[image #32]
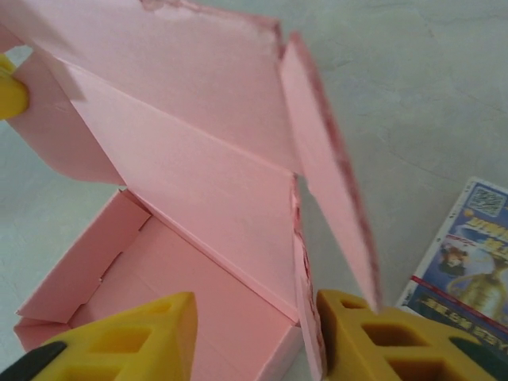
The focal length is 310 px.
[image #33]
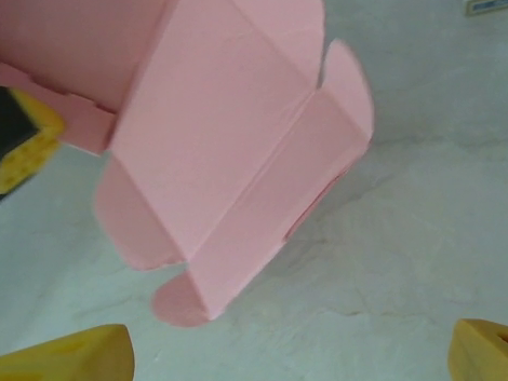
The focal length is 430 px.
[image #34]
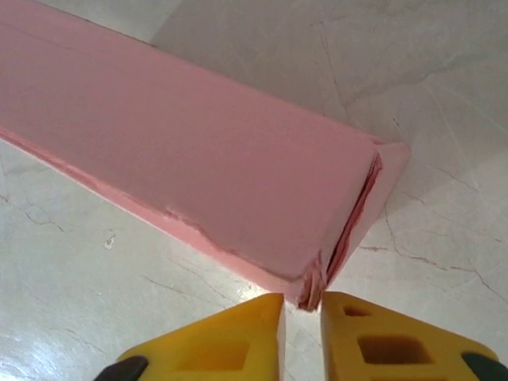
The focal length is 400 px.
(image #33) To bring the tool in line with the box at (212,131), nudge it left.
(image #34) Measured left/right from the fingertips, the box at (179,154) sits 1.2 inches left.
